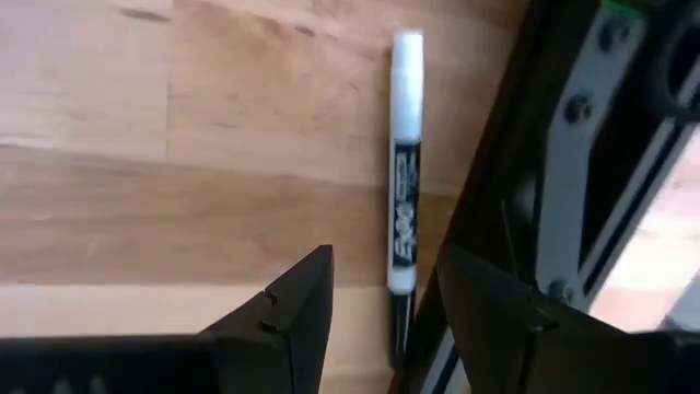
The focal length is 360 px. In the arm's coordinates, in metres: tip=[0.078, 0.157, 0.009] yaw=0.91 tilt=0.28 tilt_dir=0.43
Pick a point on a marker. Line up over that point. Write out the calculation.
Marker: pixel (407, 56)
Where the gripper would land: (367, 216)
Gap right in the image ~ 0.011 m
Gap up in the image ~ 0.056 m
Image right, in the arm's axes = (cos(yaw), sin(yaw)) = (cos(0.91), sin(0.91)) = (0.614, 0.790)
Image up, in the arm's axes = (-sin(yaw), cos(yaw)) = (-0.790, 0.614)
Move = gap right * image right + gap up * image up = 0.011 * (0.614, 0.790) + 0.056 * (-0.790, 0.614) = (-0.037, 0.043) m
Goal = tip + move = (0.078, 0.157) + (-0.037, 0.043) = (0.041, 0.200) m
Distance to move = sqrt((-0.037)**2 + 0.043**2) = 0.057 m
Lined up already (within 0.02 m)? 0.057 >= 0.02, so no
